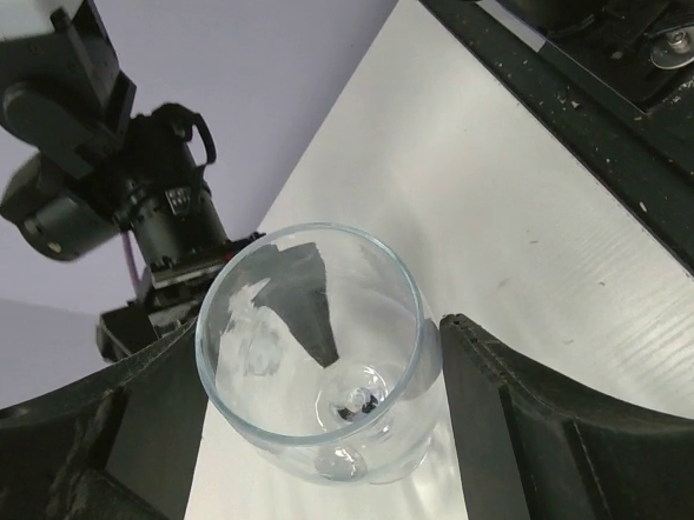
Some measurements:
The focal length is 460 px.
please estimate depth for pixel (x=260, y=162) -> The depth is 68.2 cm.
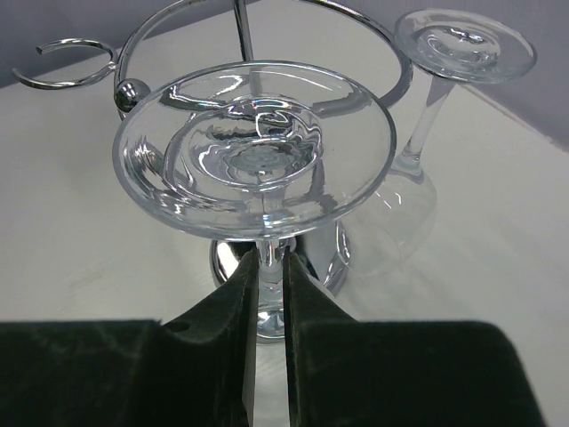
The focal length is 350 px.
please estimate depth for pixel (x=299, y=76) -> The depth is 15.2 cm.
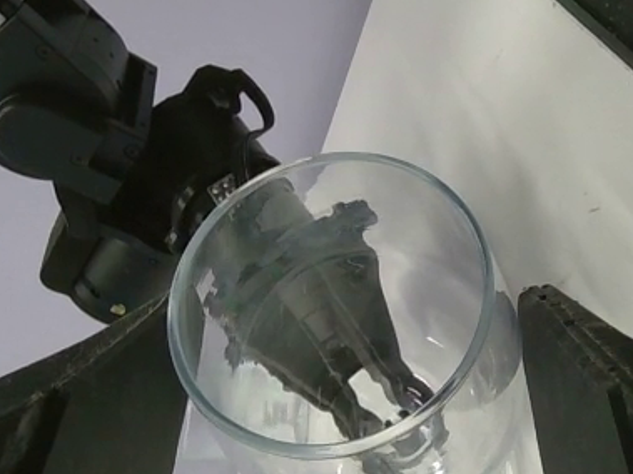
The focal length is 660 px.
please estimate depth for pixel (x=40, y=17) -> The depth is 26.9 cm.
